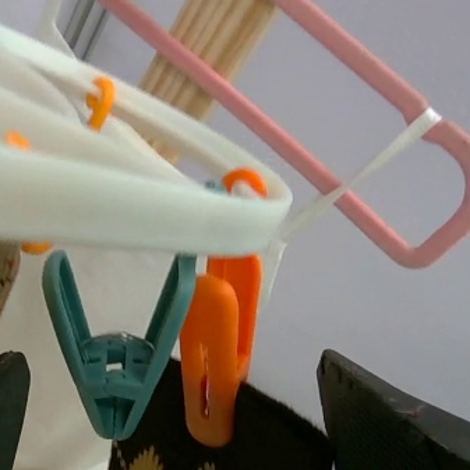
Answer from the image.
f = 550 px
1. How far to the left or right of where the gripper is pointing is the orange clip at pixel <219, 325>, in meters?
0.013m right.
